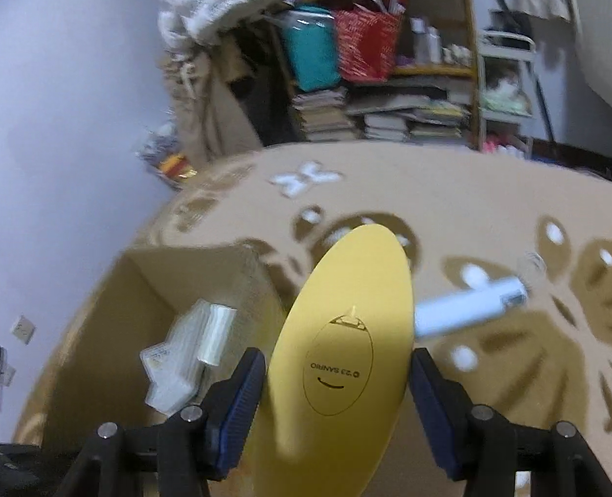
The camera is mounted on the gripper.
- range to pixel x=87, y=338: 18.9 cm
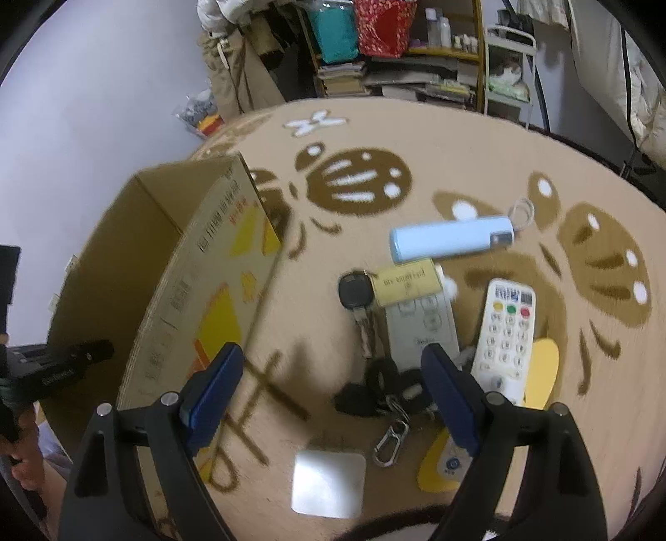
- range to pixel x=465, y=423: 6.3 cm
